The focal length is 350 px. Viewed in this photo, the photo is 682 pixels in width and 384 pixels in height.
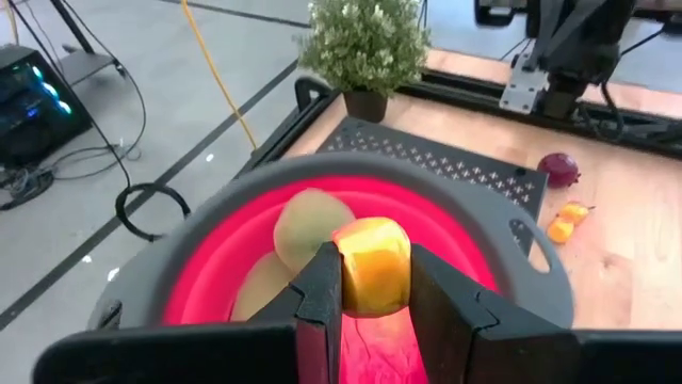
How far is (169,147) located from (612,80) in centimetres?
212.6

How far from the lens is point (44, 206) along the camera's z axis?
72.05 inches

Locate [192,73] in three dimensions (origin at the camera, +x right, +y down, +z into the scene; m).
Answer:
(-1.181, -0.958, 2.677)

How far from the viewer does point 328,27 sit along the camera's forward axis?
460 millimetres

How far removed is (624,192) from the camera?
0.470m

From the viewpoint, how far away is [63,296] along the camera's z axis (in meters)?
1.465

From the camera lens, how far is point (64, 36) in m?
2.951

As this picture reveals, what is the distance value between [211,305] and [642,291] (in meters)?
0.445

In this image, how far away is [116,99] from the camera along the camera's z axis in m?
2.510

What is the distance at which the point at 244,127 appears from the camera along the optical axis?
2171 millimetres

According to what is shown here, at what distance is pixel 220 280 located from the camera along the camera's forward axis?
0.222m

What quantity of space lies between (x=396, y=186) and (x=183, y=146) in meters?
2.114

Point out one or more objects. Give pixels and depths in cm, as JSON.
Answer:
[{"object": "small orange fruit", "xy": [373, 267], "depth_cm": 9.2}]

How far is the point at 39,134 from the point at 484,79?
8.263ft

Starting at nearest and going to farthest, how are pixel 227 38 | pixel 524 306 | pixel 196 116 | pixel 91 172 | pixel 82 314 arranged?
pixel 524 306
pixel 82 314
pixel 91 172
pixel 196 116
pixel 227 38

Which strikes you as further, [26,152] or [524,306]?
[26,152]

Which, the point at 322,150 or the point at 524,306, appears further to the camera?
the point at 322,150

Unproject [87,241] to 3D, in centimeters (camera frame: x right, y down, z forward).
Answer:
(-123.3, 22.0, 164.6)
